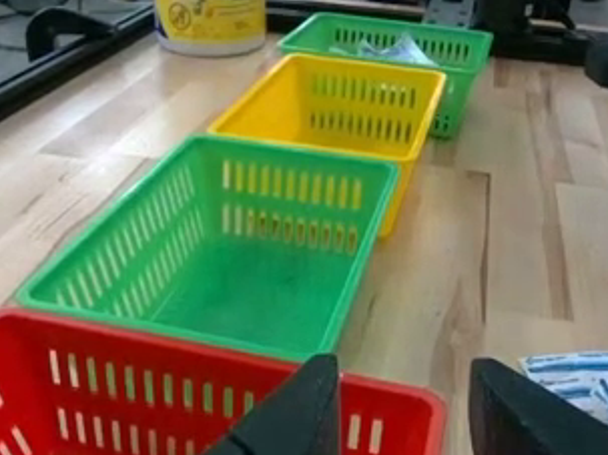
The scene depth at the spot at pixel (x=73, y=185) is 17.9 inches.
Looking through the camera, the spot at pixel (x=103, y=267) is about 11.6 inches away.
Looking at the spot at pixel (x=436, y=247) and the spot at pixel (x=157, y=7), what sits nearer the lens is the spot at pixel (x=436, y=247).
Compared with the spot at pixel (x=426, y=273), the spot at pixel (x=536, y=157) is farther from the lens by 5.0 inches.
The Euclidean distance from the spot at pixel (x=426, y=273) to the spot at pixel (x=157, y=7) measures 17.7 inches.
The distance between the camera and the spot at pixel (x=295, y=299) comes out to 13.6 inches.
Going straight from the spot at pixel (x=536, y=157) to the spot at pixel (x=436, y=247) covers 6.3 inches.
